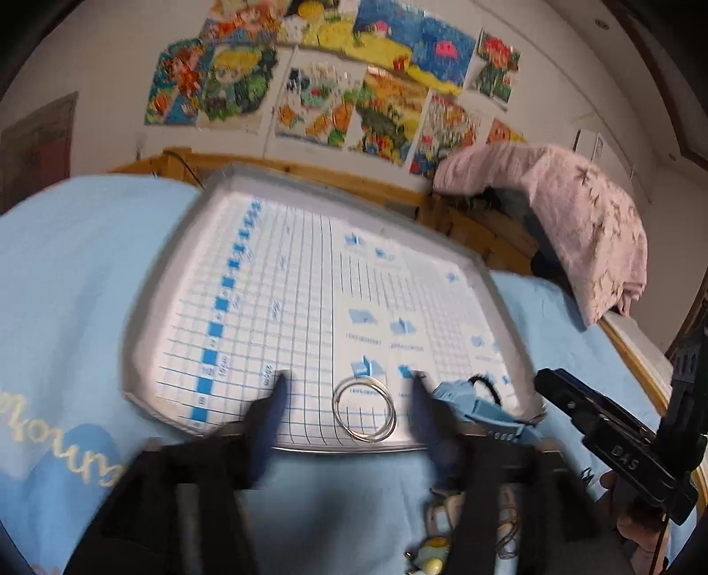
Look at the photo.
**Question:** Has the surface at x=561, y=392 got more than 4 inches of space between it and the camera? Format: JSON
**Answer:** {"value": true}

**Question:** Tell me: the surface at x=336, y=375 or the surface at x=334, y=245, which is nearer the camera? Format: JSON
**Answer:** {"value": "surface at x=336, y=375"}

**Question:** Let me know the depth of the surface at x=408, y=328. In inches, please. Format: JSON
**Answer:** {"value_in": 9.7}

